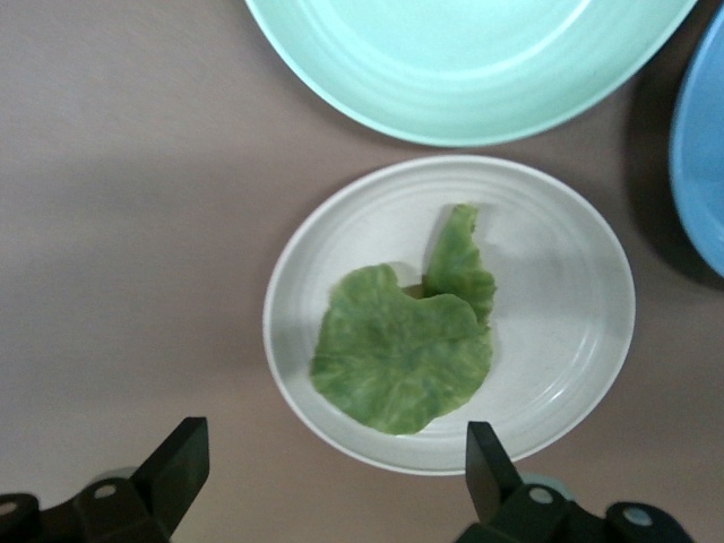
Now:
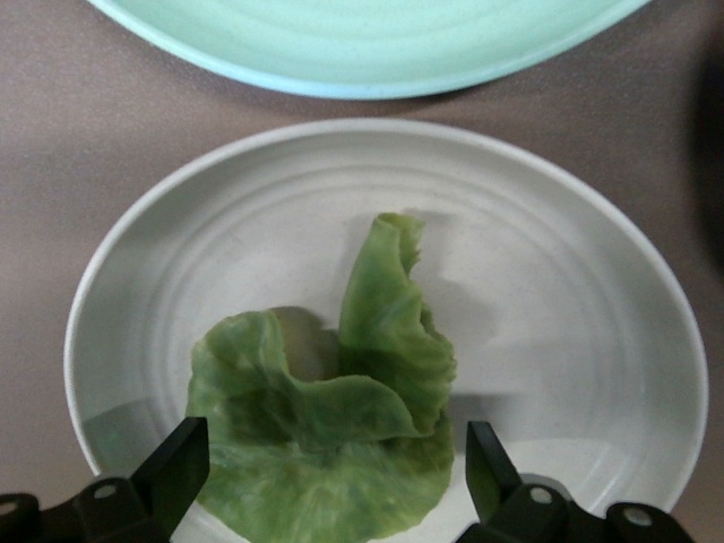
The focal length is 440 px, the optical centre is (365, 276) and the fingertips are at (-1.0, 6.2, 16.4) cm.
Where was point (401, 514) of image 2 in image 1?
[455, 397]
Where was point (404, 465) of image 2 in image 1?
[462, 359]
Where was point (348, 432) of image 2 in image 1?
[433, 335]
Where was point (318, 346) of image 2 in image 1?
[411, 285]
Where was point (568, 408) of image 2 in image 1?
[559, 321]
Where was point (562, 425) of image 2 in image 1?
[556, 332]
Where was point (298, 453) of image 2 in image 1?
[396, 354]
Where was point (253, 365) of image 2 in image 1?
[368, 300]
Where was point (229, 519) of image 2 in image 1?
[344, 407]
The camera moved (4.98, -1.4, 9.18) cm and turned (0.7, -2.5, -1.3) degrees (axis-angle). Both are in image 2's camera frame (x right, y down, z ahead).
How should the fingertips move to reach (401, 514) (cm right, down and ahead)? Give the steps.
In image 1: (455, 397)
Lens distortion: small
Without the rotation = (455, 397) rotated by (-0.7, 2.5, 1.3) degrees = (473, 406)
Parallax in y = 406 - 514 = -108 px
Pixels from centre = 406 - 276 = 130 px
Depth = (focal length * move down - pixels from centre * move ahead) / parallax = (440 * (-1.4) - 130 * 9.18) / (-108) = (-616 - 1193.4) / (-108) = -1809.4 / (-108) = 16.8 cm
Right of the camera = (x - centre x) * depth / focal length = (401 - 365) * 16.8 / 440 = 1.4 cm
Down from the camera = (y - centre y) * depth / focal length = (514 - 276) * 16.8 / 440 = 9.1 cm
From the fingertips = (right, down, depth) - fingertips = (1.4, 9.1, 16.8) - (-1.0, 6.2, 16.4) = (2.4, 2.9, 0.4) cm
Is that point where the fingertips would close? no
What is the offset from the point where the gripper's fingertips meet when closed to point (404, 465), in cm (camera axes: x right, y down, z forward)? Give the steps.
In image 1: (462, 359)
Lens distortion: small
Without the rotation = (462, 359) rotated by (-0.7, 2.5, 1.3) degrees = (481, 368)
Parallax in y = 368 - 465 = -97 px
Pixels from centre = 368 - 276 = 92 px
Depth = (focal length * move down - pixels from centre * move ahead) / parallax = (440 * (-1.4) - 92 * 9.18) / (-97) = (-616 - 844.56) / (-97) = -1460.56 / (-97) = 15.1 cm
Right of the camera = (x - centre x) * depth / focal length = (404 - 365) * 15.1 / 440 = 1.3 cm
Down from the camera = (y - centre y) * depth / focal length = (465 - 276) * 15.1 / 440 = 6.5 cm
From the fingertips = (right, down, depth) - fingertips = (1.3, 6.5, 15.1) - (-1.0, 6.2, 16.4) = (2.3, 0.3, -1.3) cm
Is that point where the fingertips would close? maybe
